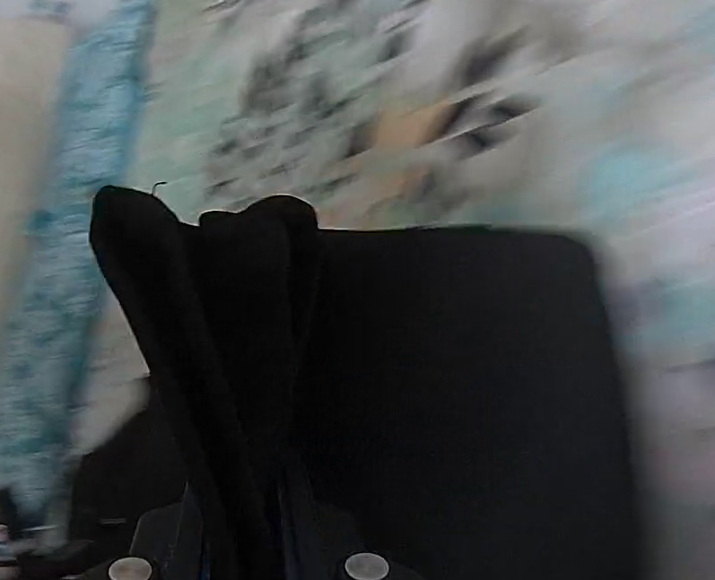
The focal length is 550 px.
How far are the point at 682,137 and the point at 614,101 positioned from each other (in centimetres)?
4.0

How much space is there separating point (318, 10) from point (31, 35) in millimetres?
1503

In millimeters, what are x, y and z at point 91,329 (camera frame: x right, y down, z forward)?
(-486, 71, 930)

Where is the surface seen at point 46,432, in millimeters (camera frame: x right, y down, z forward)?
(-571, 266, 880)

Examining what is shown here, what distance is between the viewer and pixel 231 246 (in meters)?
0.119

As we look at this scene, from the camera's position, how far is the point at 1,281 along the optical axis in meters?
1.122

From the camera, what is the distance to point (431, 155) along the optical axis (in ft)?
1.024

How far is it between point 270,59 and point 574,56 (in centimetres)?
40.3

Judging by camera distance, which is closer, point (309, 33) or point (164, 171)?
point (309, 33)

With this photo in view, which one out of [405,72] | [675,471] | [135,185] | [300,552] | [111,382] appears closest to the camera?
[300,552]

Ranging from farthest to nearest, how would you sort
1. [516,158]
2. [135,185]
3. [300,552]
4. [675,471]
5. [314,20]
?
[135,185] > [314,20] > [516,158] > [675,471] > [300,552]

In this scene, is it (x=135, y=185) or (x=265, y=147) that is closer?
(x=265, y=147)

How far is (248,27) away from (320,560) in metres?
0.693

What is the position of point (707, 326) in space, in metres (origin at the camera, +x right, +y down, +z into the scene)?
(0.121, 0.010, 0.160)

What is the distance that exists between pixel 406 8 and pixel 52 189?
3.915 feet

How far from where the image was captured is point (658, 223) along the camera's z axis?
18.6 centimetres

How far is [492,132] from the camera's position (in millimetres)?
275

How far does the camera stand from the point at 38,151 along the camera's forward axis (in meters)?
1.323

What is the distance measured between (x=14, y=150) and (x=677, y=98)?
1545mm

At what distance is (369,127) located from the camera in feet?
1.234

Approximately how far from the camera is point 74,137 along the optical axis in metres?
1.145

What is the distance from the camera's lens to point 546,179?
0.776 ft

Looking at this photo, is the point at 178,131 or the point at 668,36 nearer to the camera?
the point at 668,36
